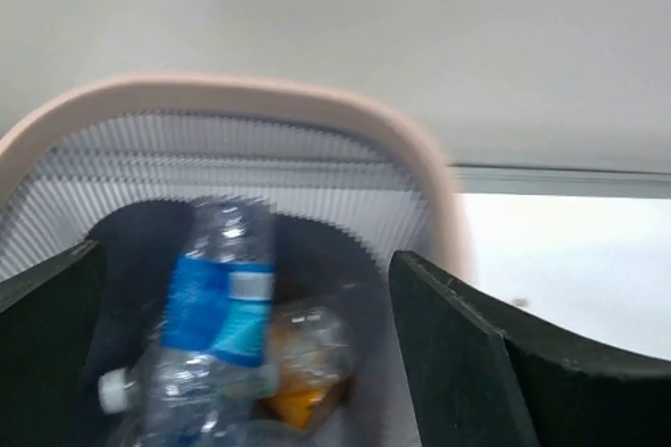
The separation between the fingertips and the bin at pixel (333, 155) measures 7.5 inches.
